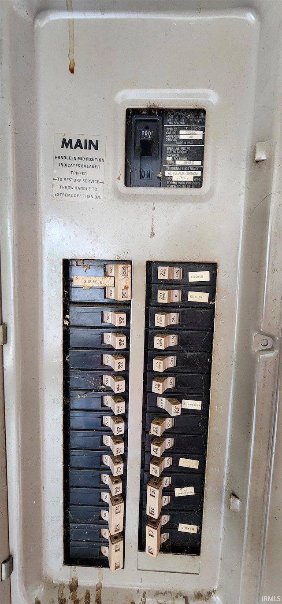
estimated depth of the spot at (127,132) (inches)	15.1
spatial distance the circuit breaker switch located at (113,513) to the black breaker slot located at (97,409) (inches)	4.9
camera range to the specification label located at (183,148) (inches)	15.0
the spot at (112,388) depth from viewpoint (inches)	16.0
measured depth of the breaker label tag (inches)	15.1
